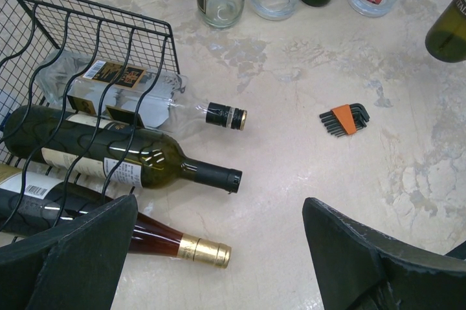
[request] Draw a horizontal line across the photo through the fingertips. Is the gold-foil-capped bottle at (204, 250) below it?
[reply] Yes
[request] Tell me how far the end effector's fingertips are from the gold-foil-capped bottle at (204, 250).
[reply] 20.7 centimetres
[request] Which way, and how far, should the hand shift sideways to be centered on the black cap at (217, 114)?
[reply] Left 1.4 centimetres
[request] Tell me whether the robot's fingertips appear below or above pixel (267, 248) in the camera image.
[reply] Above
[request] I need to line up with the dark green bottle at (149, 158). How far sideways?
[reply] Left 9.3 centimetres
